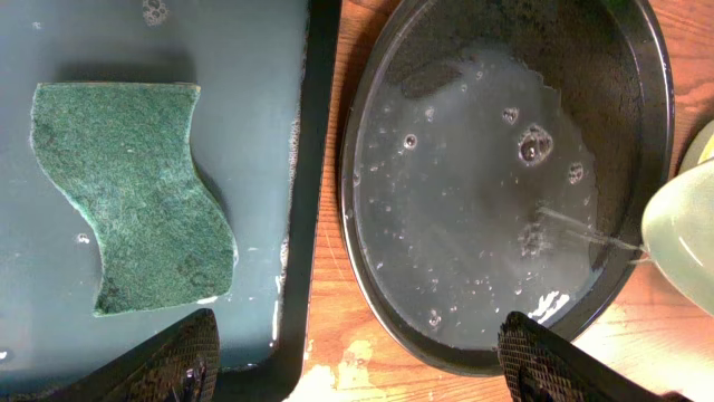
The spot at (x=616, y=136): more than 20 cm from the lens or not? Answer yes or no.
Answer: Yes.
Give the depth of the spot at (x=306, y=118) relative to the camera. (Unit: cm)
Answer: 22.1 cm.
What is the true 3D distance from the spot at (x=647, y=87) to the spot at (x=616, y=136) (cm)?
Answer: 5.5 cm.
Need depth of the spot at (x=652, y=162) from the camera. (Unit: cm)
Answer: 37.0 cm.
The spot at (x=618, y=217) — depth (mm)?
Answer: 379 mm.
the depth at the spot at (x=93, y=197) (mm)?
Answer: 190 mm.
